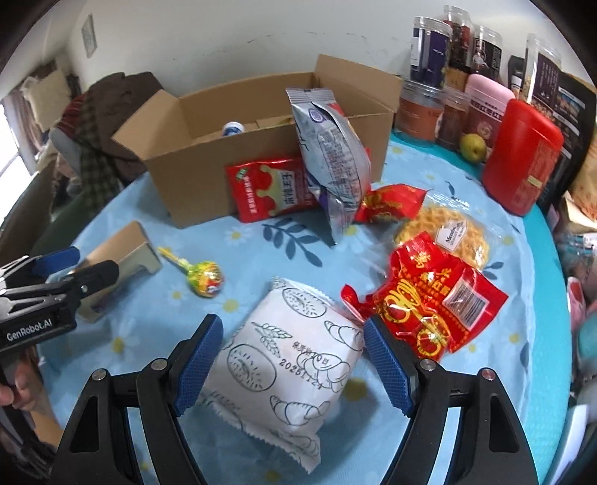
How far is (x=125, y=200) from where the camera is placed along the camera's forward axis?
0.238m

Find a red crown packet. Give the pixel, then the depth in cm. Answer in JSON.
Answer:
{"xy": [269, 186], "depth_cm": 19.0}

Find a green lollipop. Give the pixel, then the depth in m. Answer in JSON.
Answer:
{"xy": [205, 278], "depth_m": 0.154}

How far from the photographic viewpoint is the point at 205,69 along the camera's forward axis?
0.591 meters

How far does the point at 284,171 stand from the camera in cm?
18.4

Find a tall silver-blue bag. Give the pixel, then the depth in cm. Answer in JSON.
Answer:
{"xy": [328, 149], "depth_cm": 13.6}

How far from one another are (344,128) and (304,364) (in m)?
0.144

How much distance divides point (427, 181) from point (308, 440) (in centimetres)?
28.5

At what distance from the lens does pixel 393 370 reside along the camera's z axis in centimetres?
7.4

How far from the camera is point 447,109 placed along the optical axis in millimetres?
266

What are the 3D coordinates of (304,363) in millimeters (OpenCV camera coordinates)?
(5, 52, 101)

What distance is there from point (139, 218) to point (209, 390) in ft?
0.701

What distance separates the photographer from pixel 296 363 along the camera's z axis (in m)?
0.101

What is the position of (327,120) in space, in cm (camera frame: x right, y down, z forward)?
(2.1, -8.5, 12.8)

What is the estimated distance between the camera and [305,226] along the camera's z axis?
0.205 meters

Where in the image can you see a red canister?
(522, 153)

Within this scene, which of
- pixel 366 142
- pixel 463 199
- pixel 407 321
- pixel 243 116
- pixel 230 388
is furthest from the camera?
pixel 243 116

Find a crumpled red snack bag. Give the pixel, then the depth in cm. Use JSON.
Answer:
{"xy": [428, 298], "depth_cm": 13.0}

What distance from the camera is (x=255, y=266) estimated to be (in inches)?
7.14

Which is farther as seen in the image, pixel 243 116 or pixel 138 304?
pixel 243 116

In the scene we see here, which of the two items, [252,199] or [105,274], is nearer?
[105,274]

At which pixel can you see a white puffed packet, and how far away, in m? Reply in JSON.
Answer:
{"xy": [287, 358], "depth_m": 0.103}

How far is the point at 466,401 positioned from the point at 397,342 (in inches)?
1.61
